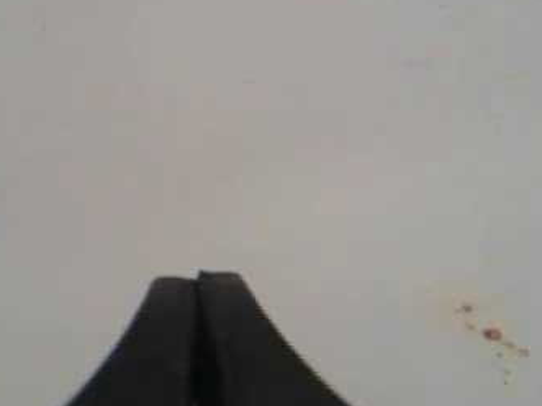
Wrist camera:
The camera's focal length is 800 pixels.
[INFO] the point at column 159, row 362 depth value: 4 in.
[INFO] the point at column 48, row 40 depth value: 16 in.
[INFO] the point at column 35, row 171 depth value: 14 in.
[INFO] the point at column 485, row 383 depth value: 10 in.
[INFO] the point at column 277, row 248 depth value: 12 in.
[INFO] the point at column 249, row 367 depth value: 4 in.
